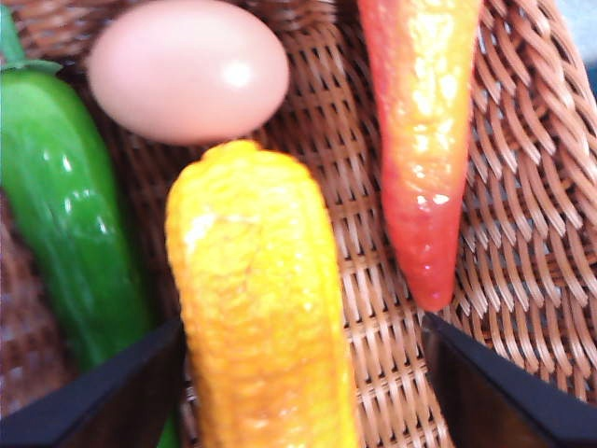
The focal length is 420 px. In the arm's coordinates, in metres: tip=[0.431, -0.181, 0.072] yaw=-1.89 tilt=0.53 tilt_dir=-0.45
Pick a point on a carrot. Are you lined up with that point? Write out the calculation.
Carrot: pixel (420, 140)
Where the gripper would land: (309, 326)
Gap right in the image ≈ 0.033 m
Gap up in the image ≈ 0.055 m
Image right, in the arm's axes = (cos(yaw), sin(yaw)) = (cos(-1.89), sin(-1.89)) = (-0.314, -0.949)
Image up, in the arm's axes = (-sin(yaw), cos(yaw)) = (0.949, -0.314)
Move = gap right × image right + gap up × image up = 0.033 × (-0.314, -0.949) + 0.055 × (0.949, -0.314) = (0.042, -0.049) m
Target = tip + move = (0.431, -0.181) + (0.042, -0.049) = (0.473, -0.230) m
Length of the move = √(0.042² + (-0.049)²) = 0.065 m
Lined up (within 0.02 m)? 0.065 ≥ 0.02, so no
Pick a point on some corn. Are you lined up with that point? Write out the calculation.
Corn: pixel (256, 309)
Where the gripper would land: (309, 326)
Gap right in the image ≈ -0.015 m
Gap up in the image ≈ 0.005 m
Image right, in the arm's axes = (cos(yaw), sin(yaw)) = (cos(-1.89), sin(-1.89)) = (-0.314, -0.949)
Image up, in the arm's axes = (-sin(yaw), cos(yaw)) = (0.949, -0.314)
Move = gap right × image right + gap up × image up = -0.015 × (-0.314, -0.949) + 0.005 × (0.949, -0.314) = (0.009, 0.013) m
Target = tip + move = (0.431, -0.181) + (0.009, 0.013) = (0.440, -0.168) m
Length of the move = √(0.009² + 0.013²) = 0.016 m
Lined up (within 0.02 m)? 0.016 < 0.02, so yes
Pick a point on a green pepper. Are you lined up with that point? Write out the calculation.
Green pepper: pixel (65, 206)
Where the gripper would land: (309, 326)
Gap right in the image ≈ -0.070 m
Gap up in the image ≈ 0.035 m
Image right, in the arm's axes = (cos(yaw), sin(yaw)) = (cos(-1.89), sin(-1.89)) = (-0.314, -0.949)
Image up, in the arm's axes = (-sin(yaw), cos(yaw)) = (0.949, -0.314)
Move = gap right × image right + gap up × image up = -0.070 × (-0.314, -0.949) + 0.035 × (0.949, -0.314) = (0.055, 0.055) m
Target = tip + move = (0.431, -0.181) + (0.055, 0.055) = (0.486, -0.126) m
Length of the move = √(0.055² + 0.055²) = 0.078 m
Lined up (within 0.02 m)? 0.078 ≥ 0.02, so no
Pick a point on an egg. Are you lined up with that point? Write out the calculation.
Egg: pixel (187, 70)
Where the gripper would land: (309, 326)
Gap right in the image ≈ -0.036 m
Gap up in the image ≈ 0.073 m
Image right, in the arm's axes = (cos(yaw), sin(yaw)) = (cos(-1.89), sin(-1.89)) = (-0.314, -0.949)
Image up, in the arm's axes = (-sin(yaw), cos(yaw)) = (0.949, -0.314)
Move = gap right × image right + gap up × image up = -0.036 × (-0.314, -0.949) + 0.073 × (0.949, -0.314) = (0.081, 0.011) m
Target = tip + move = (0.431, -0.181) + (0.081, 0.011) = (0.512, -0.170) m
Length of the move = √(0.081² + 0.011²) = 0.082 m
Lined up (within 0.02 m)? 0.082 ≥ 0.02, so no
